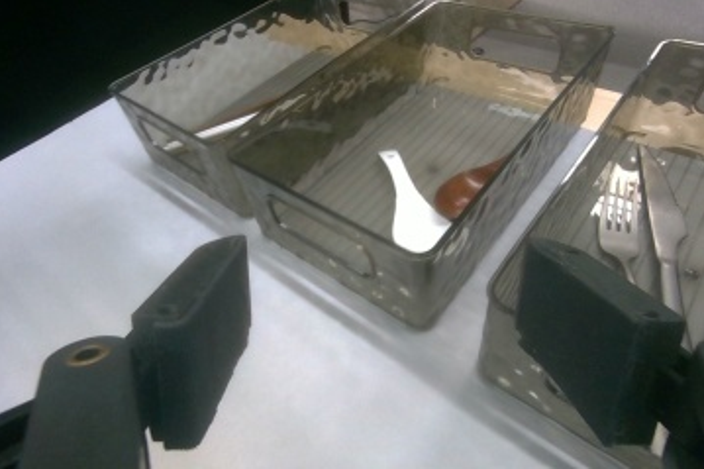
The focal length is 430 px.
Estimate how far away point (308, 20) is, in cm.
49.5
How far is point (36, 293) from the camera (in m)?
0.322
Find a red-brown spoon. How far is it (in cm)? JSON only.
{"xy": [455, 193], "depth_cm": 30.1}
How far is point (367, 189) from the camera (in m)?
0.344
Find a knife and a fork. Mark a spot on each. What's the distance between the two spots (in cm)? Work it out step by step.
Knife: pixel (667, 218), depth ~ 28.6 cm
Fork: pixel (620, 201), depth ~ 30.1 cm
Offset across the image ~ 2.5 cm
Depth offset = 30.1 - 28.6 = 1.5 cm
Straight-line distance = sqrt(offset across the image**2 + depth offset**2) = sqrt(2.5**2 + 1.5**2) = 2.9 cm
